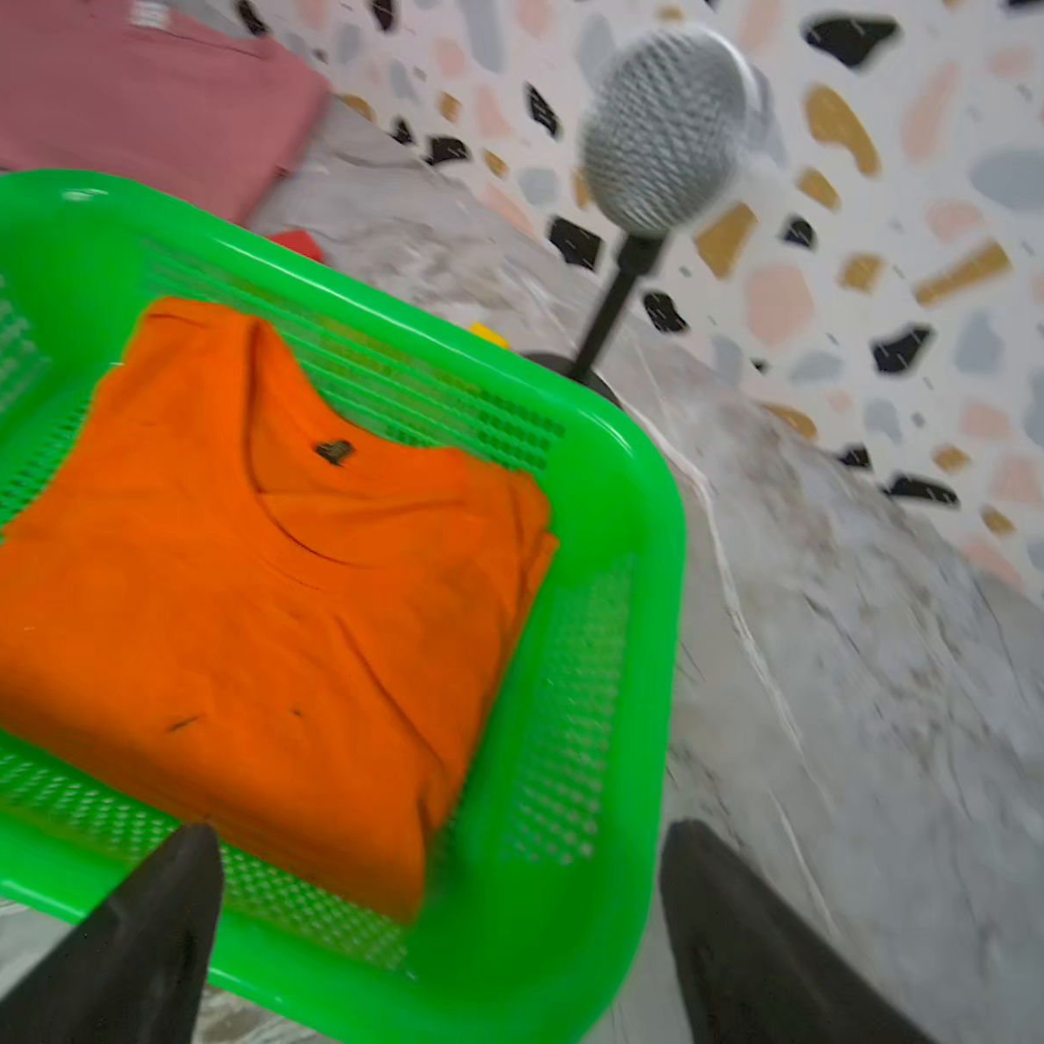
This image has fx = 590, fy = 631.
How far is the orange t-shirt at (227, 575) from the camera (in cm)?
29.1
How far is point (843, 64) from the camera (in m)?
0.367
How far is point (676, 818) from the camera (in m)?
0.310
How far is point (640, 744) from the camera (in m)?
0.216
